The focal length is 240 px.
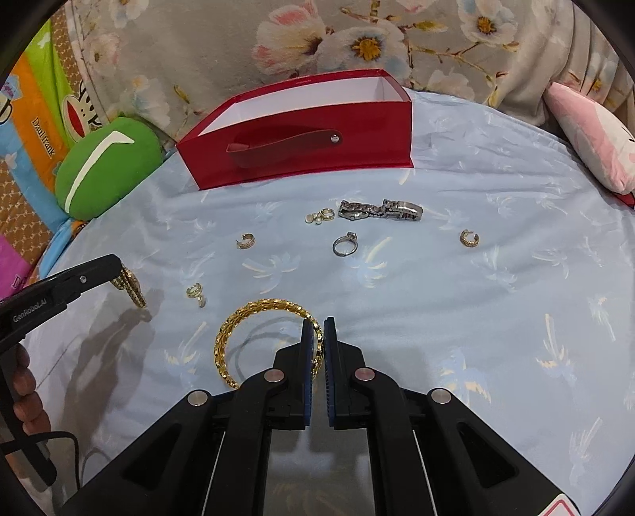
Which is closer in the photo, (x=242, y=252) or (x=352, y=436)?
(x=352, y=436)

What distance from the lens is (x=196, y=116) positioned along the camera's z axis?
1.709 ft

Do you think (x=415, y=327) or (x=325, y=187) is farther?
(x=325, y=187)

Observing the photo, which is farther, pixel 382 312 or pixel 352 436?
pixel 382 312

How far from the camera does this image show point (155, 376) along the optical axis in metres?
0.144

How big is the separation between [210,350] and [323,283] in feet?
0.317

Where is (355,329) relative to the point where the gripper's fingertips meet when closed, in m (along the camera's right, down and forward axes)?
(0.022, 0.003, 0.022)

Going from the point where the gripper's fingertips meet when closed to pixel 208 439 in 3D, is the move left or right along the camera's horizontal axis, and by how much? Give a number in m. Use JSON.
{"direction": "left", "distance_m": 0.032}

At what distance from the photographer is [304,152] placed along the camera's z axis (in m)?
0.284

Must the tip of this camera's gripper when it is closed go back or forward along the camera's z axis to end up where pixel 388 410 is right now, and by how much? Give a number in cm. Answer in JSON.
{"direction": "back", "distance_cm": 7.2}

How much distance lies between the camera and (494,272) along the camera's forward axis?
159 millimetres

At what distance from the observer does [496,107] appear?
39.0cm

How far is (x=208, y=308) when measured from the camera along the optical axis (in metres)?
0.182

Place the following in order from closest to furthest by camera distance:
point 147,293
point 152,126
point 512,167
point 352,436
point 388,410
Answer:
point 388,410 → point 352,436 → point 147,293 → point 512,167 → point 152,126

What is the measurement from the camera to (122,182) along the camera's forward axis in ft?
1.512

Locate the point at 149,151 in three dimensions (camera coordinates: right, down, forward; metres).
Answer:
(-0.465, -0.319, 0.505)

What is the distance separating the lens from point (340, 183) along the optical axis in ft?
0.901

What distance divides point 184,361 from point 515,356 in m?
0.227

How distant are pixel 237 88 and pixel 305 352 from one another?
2.134ft

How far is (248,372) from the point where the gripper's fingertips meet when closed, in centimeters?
5.6

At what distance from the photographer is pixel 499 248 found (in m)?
0.174

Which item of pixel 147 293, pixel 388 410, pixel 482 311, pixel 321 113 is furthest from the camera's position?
pixel 321 113

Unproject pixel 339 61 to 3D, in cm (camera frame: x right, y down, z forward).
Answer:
(4.8, -47.3, 41.9)

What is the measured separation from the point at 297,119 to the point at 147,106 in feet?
1.863

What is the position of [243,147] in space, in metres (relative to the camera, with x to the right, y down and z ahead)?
(-0.096, -0.153, 0.278)

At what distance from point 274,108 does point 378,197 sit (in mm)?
369

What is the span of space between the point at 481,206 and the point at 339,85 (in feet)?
1.222
